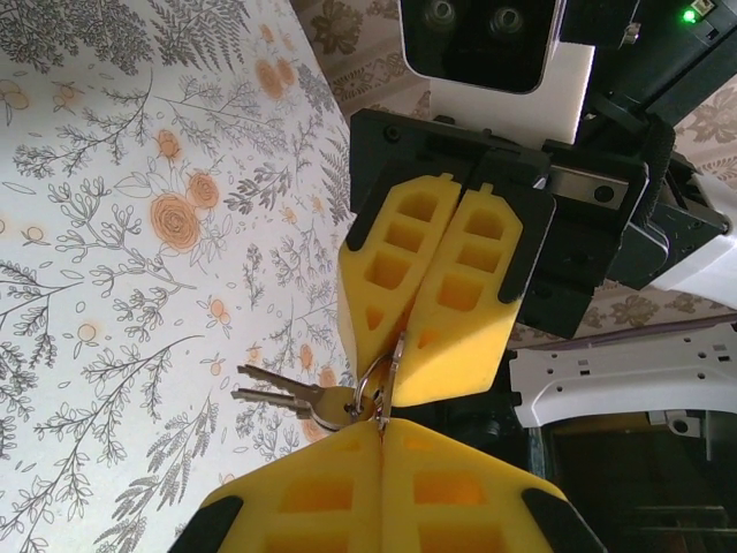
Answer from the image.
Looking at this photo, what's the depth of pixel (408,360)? 10.9 cm
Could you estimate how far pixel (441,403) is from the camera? 46.4 cm
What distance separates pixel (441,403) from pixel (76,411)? 33.4 cm
